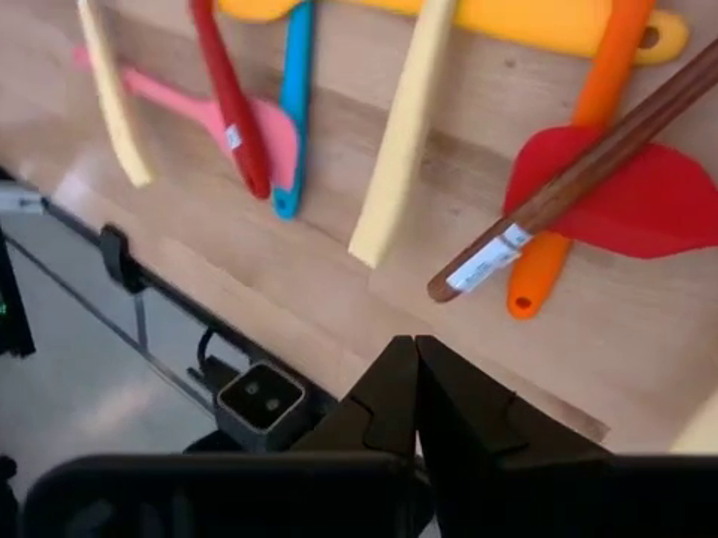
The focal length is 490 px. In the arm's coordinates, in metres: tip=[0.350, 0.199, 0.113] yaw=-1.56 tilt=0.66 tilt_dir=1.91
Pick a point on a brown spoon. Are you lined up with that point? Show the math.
Brown spoon: at (516, 232)
Where the gripper would land, going straight down: (541, 223)
Error right in the image ≈ -0.007 m
Error up in the image ≈ -0.005 m
Image right, in the arm's axes = (cos(yaw), sin(yaw)) = (cos(-1.56), sin(-1.56)) = (0.011, -1.000)
Image up, in the arm's axes = (-sin(yaw), cos(yaw)) = (1.000, 0.011)
Move = error right × image right + error up × image up = -0.007 × (0.011, -1.000) + (-0.005) × (1.000, 0.011) = (-0.005, 0.007) m
Target = tip + move = (0.350, 0.199) + (-0.005, 0.007) = (0.345, 0.206) m
Length of the move = √((-0.005)² + 0.007²) = 0.009 m
Lined up (within 0.02 m)? 0.009 < 0.02, so yes
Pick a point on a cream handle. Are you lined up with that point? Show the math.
Cream handle: at (407, 129)
Where the gripper would land, going straight down: (541, 223)
Error right in the image ≈ -0.058 m
Error up in the image ≈ 0.022 m
Image right, in the arm's axes = (cos(yaw), sin(yaw)) = (cos(-1.56), sin(-1.56)) = (0.011, -1.000)
Image up, in the arm's axes = (-sin(yaw), cos(yaw)) = (1.000, 0.011)
Move = error right × image right + error up × image up = -0.058 × (0.011, -1.000) + 0.022 × (1.000, 0.011) = (0.021, 0.058) m
Target = tip + move = (0.350, 0.199) + (0.021, 0.058) = (0.371, 0.257) m
Length of the move = √(0.021² + 0.058²) = 0.062 m
Lined up (within 0.02 m)? 0.062 ≥ 0.02, so no
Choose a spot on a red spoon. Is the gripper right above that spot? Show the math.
Red spoon: at (655, 214)
Where the gripper would land, going straight down: (541, 223)
Error right in the image ≈ 0.032 m
Error up in the image ≈ 0.007 m
Image right, in the arm's axes = (cos(yaw), sin(yaw)) = (cos(-1.56), sin(-1.56)) = (0.011, -1.000)
Image up, in the arm's axes = (-sin(yaw), cos(yaw)) = (1.000, 0.011)
Move = error right × image right + error up × image up = 0.032 × (0.011, -1.000) + 0.007 × (1.000, 0.011) = (0.007, -0.032) m
Target = tip + move = (0.350, 0.199) + (0.007, -0.032) = (0.357, 0.167) m
Length of the move = √(0.007² + (-0.032)²) = 0.033 m
Lined up (within 0.02 m)? 0.033 ≥ 0.02, so no
